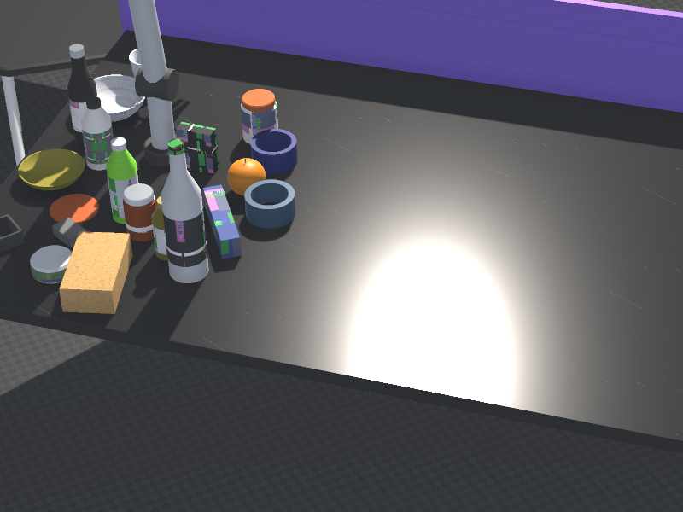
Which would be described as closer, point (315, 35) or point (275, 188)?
point (275, 188)

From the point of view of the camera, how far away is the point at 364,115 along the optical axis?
4078mm

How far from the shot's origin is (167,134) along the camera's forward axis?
12.856ft

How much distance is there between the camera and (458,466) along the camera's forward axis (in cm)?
445.3

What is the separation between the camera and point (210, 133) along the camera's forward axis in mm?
3863

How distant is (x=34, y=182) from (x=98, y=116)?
7.62 inches

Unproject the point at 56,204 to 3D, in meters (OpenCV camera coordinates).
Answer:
(-0.580, -0.105, 3.849)

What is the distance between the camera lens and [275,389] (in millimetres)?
4689

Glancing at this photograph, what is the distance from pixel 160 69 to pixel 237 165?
25.0 cm

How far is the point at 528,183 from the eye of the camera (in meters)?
3.859

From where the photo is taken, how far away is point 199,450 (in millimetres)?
4526

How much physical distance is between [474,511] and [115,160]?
1244 millimetres

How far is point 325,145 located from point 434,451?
89.9 centimetres

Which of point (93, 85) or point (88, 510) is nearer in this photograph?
point (93, 85)

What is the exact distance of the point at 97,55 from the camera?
16.705ft

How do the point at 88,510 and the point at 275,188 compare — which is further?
the point at 88,510

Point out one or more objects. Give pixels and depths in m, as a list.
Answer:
- box (96, 272): 3.581 m

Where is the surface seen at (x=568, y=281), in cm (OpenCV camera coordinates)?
(43.3, 4.8, 360.4)
